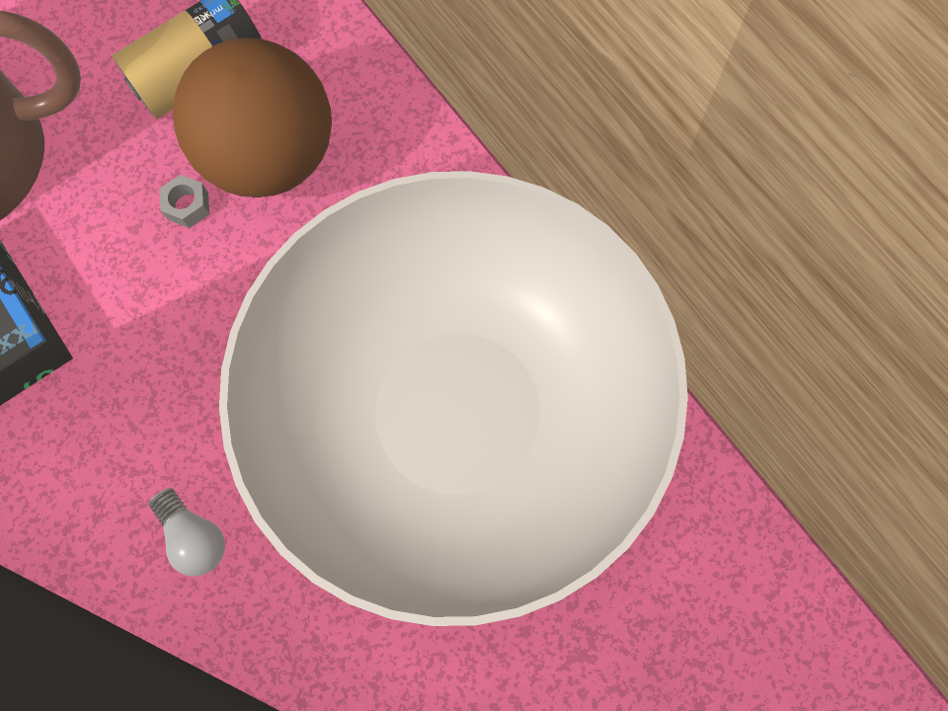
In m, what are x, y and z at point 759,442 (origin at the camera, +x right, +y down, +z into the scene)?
(0.233, 0.071, 0.756)

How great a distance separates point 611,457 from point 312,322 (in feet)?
0.443

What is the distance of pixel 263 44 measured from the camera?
0.382 m

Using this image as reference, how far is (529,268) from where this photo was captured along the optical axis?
394mm

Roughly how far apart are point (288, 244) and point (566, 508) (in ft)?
0.497

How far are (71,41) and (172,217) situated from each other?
115mm

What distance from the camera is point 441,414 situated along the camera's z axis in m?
0.394

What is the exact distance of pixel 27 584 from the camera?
372mm

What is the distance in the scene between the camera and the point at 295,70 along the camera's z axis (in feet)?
1.252

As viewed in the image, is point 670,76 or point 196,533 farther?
point 670,76

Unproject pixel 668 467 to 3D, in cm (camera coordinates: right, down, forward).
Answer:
(7.0, 4.0, 33.5)

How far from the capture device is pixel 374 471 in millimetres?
386

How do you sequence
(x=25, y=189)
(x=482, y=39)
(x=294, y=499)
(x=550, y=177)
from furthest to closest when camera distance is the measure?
(x=550, y=177) → (x=482, y=39) → (x=25, y=189) → (x=294, y=499)

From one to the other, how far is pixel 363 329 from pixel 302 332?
0.028 m

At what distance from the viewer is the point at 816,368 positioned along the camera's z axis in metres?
0.591

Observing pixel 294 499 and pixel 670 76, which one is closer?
pixel 294 499

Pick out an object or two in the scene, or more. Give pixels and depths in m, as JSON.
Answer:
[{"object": "battery", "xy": [178, 47], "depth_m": 0.414}, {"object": "nut", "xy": [178, 192], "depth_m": 0.424}]

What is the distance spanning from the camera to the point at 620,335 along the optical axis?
37.8cm
